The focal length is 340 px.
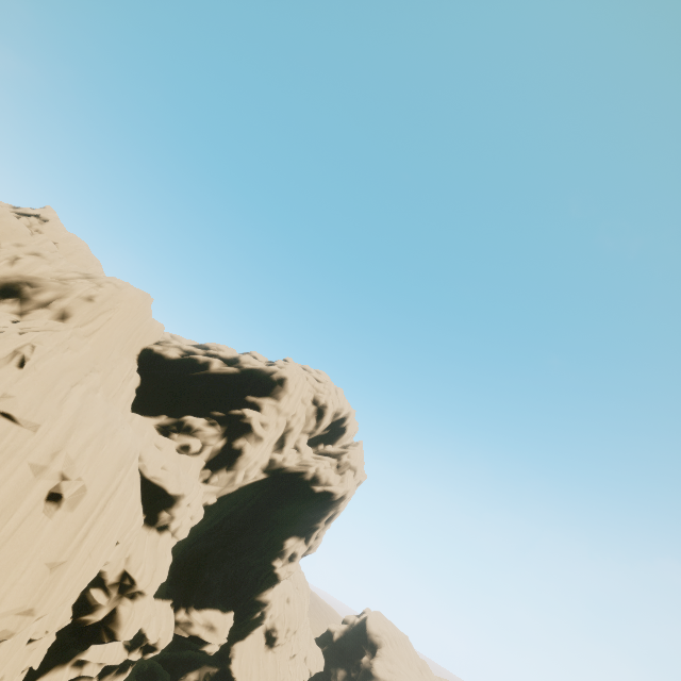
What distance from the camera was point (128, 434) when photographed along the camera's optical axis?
2209 centimetres

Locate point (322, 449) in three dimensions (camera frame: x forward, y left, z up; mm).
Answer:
(44812, 2311, -14354)

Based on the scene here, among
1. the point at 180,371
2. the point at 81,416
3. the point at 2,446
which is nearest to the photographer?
the point at 2,446

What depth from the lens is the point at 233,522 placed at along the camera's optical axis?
1479 inches

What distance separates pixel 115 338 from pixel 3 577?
18.4 metres

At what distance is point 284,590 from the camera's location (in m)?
51.9

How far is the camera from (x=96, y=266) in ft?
138

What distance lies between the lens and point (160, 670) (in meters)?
43.5

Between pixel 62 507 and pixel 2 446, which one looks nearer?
pixel 2 446

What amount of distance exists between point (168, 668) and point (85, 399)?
1597 inches

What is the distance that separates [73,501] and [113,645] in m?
19.2

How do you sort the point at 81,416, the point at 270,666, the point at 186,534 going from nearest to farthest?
the point at 81,416 < the point at 186,534 < the point at 270,666

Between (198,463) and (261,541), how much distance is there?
16.9 meters

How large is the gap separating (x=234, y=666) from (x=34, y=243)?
5073 cm

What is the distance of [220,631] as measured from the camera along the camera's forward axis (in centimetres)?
3628

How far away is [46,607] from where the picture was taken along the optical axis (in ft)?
48.4

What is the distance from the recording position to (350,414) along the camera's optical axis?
46.2 m

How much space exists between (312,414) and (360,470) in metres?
11.3

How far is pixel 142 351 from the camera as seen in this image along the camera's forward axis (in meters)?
34.9

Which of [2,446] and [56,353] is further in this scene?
[56,353]

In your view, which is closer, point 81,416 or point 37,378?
point 37,378

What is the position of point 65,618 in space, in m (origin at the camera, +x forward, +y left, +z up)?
(19.36, 15.64, -15.82)

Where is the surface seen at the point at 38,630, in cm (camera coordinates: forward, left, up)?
(1775, 1573, -1512)
